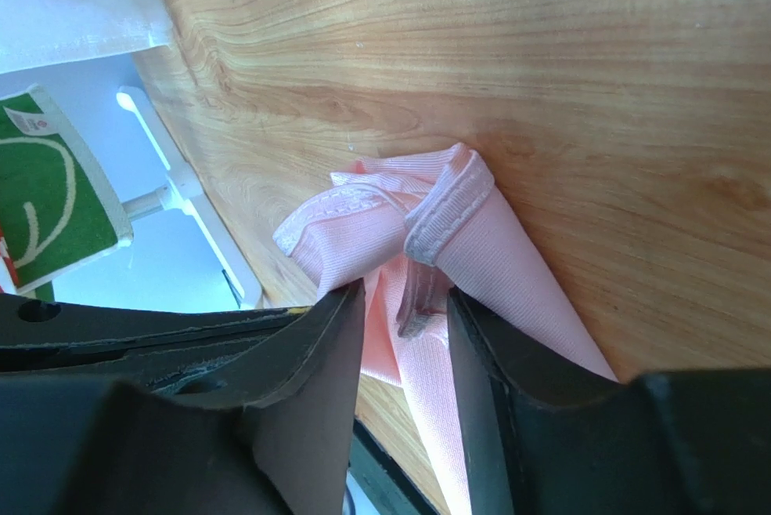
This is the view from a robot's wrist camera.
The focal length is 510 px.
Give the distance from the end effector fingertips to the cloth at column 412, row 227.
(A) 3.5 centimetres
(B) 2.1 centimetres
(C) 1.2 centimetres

(A)

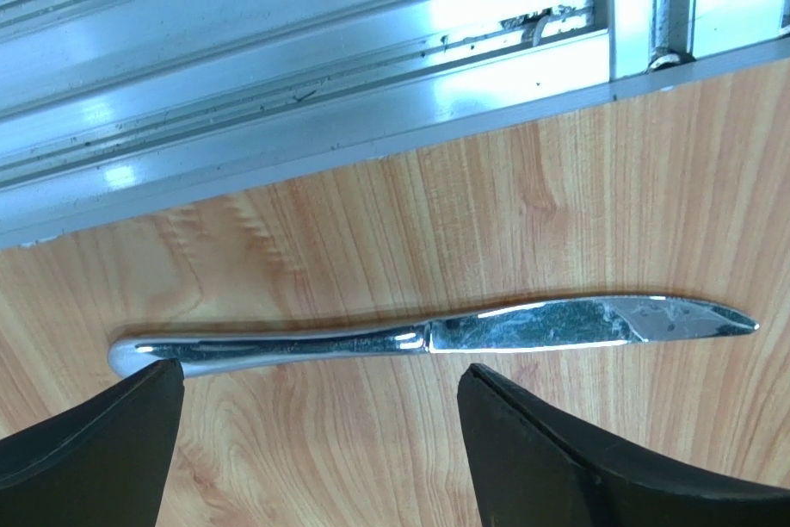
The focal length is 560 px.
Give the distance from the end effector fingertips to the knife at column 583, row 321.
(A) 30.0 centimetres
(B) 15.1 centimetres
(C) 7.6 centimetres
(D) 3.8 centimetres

(C)

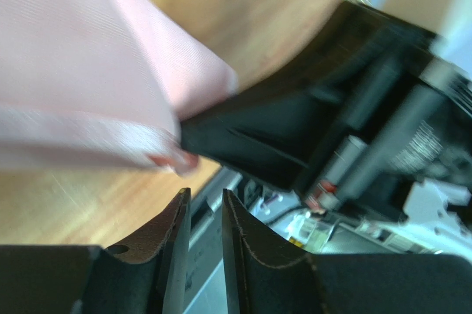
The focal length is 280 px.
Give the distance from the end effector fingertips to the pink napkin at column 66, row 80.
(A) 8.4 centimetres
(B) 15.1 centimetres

(A)

